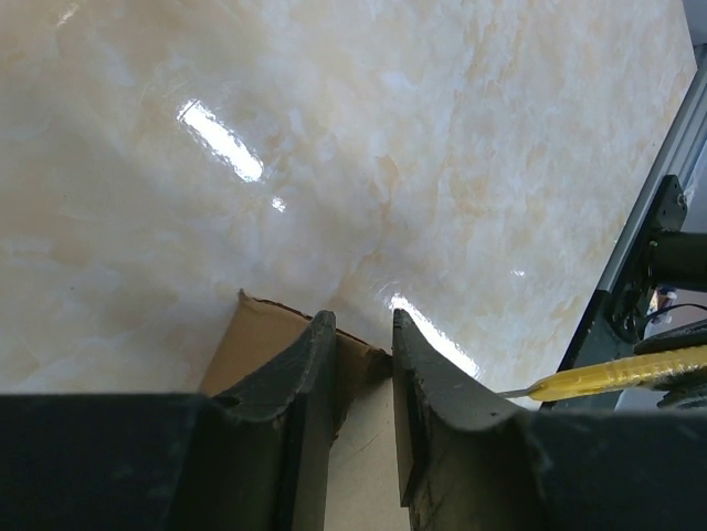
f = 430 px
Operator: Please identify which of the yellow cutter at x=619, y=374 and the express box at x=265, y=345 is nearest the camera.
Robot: I'd say the yellow cutter.
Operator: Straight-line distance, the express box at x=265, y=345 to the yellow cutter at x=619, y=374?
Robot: It comes to 14.4 centimeters.
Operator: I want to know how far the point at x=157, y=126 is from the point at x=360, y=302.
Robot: I get 14.2 centimeters.
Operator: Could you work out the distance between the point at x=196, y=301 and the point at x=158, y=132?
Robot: That's roughly 7.7 centimeters.
